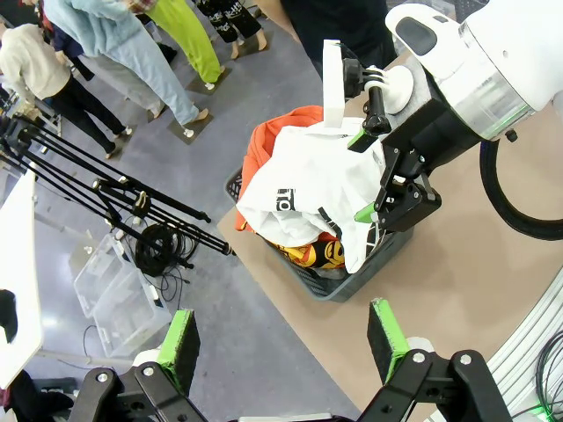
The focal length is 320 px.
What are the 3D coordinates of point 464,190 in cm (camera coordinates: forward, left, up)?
(54.1, -35.3, 4.2)

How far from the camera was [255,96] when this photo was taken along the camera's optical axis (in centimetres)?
214.4

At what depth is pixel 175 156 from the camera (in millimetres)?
2234

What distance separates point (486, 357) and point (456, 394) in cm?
47.8

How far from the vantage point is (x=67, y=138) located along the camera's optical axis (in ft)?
10.570

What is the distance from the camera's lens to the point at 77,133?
3.118 meters

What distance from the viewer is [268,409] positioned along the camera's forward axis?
132.3 centimetres

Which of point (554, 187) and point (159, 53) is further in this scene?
point (159, 53)

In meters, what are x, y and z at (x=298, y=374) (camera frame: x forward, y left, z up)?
(1.344, -0.081, -0.751)

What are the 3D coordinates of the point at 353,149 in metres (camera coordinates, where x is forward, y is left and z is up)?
(0.374, -0.087, 0.075)

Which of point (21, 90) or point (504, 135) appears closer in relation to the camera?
point (504, 135)

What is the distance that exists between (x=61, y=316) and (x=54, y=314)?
11.9cm

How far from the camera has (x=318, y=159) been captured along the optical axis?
0.446m

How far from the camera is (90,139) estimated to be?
9.526 feet

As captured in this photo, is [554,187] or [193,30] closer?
[554,187]

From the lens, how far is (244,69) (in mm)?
2326

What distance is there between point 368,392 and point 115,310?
192.7cm

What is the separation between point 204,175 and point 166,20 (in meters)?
1.133

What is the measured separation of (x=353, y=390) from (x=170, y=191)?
6.278ft

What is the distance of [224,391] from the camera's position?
56.58 inches

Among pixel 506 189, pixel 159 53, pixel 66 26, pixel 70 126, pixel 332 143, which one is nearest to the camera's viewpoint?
pixel 332 143

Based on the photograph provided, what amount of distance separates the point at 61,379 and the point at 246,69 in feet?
9.221

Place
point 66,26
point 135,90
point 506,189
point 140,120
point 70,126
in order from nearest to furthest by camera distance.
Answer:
point 506,189, point 66,26, point 135,90, point 140,120, point 70,126
